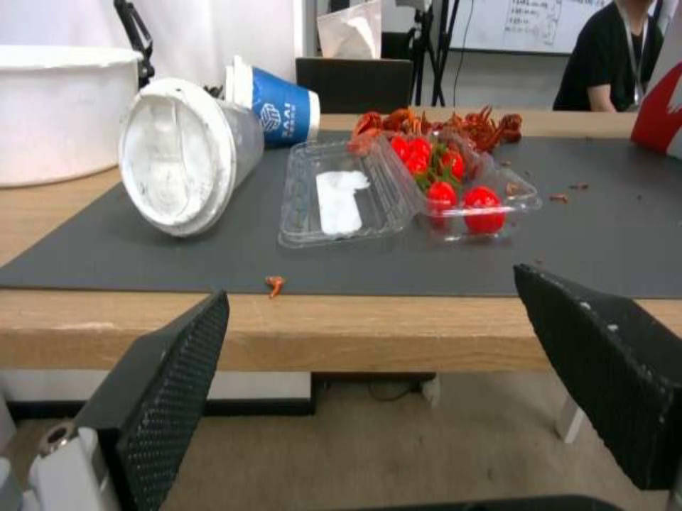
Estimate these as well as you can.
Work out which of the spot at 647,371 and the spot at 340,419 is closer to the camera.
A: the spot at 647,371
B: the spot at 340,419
A
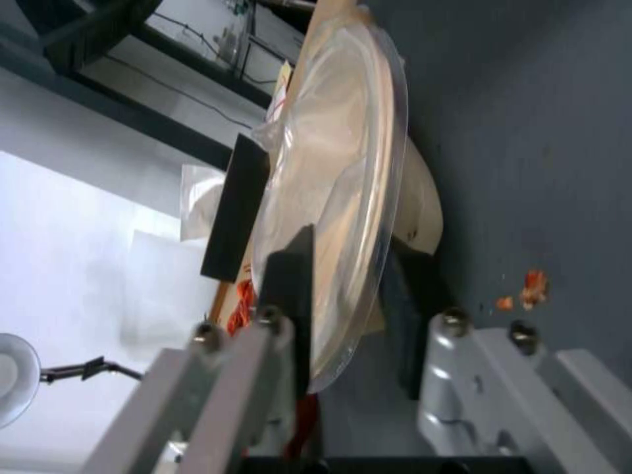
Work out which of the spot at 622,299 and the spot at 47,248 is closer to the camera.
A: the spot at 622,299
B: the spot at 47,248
A
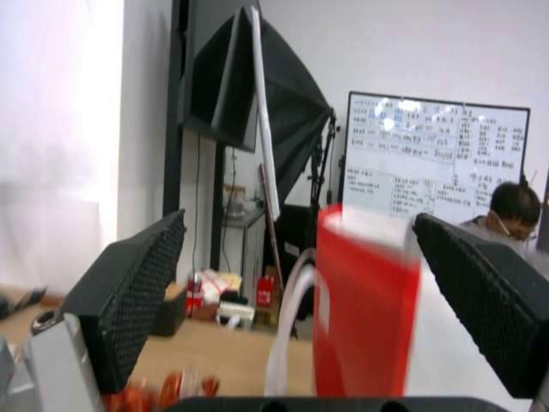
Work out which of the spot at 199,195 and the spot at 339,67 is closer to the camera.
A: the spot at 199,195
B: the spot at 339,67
A
